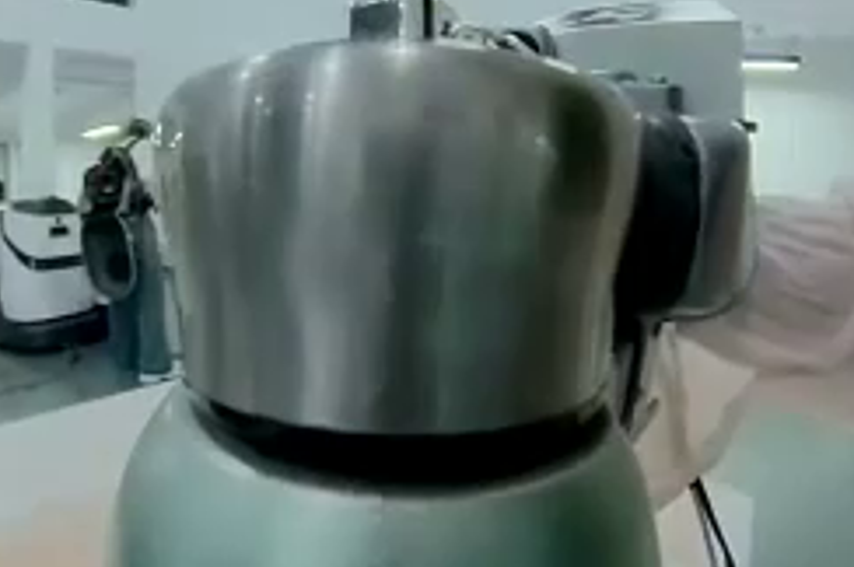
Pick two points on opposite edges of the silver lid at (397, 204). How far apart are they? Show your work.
Actual span ≈ 8.2 cm
Endpoints: (397, 43), (397, 432)
Span in the image = 432 - 43 = 389 px
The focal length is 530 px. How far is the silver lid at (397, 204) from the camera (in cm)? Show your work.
Distance = focal length × actual span / span in the image = 530 × 8.2 / 389 = 11.2 cm
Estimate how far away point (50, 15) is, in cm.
353.8
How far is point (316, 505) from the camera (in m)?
0.106
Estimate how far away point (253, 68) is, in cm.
10.6
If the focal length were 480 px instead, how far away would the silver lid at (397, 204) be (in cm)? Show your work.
Distance = focal length × actual span / span in the image = 480 × 8.2 / 389 = 10.1 cm
